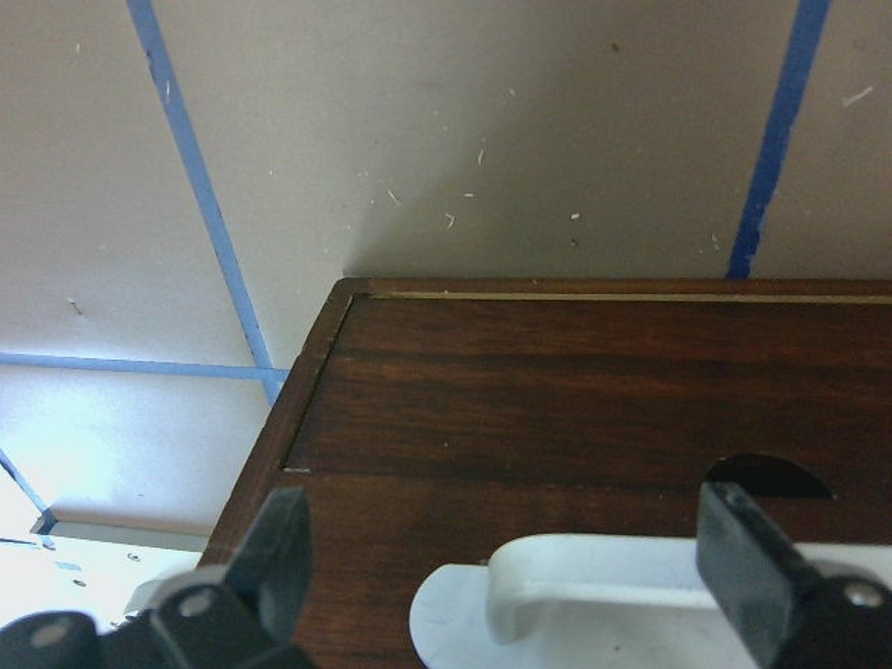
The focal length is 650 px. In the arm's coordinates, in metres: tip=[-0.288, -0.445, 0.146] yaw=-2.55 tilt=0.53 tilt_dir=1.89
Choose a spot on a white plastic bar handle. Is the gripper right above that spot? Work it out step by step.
White plastic bar handle: pixel (613, 569)
Going straight down, the gripper lands at: (543, 192)
Error right in the picture: about 0.030 m
Error up in the picture: about -0.020 m
Picture right, in the arm's axes = (cos(yaw), sin(yaw)) = (cos(-2.55), sin(-2.55)) = (-0.830, -0.558)
Picture up, in the arm's axes = (-sin(yaw), cos(yaw)) = (0.558, -0.830)
Move = error right * picture right + error up * picture up = 0.030 * (-0.830, -0.558) + (-0.020) * (0.558, -0.830) = (-0.036, 0.000) m
New position = tip + move = (-0.288, -0.445) + (-0.036, 0.000) = (-0.324, -0.445) m
Length of the move = sqrt((-0.036)^2 + 0.000^2) = 0.036 m
Lined up (within 0.02 m)? 0.036 >= 0.02, so no
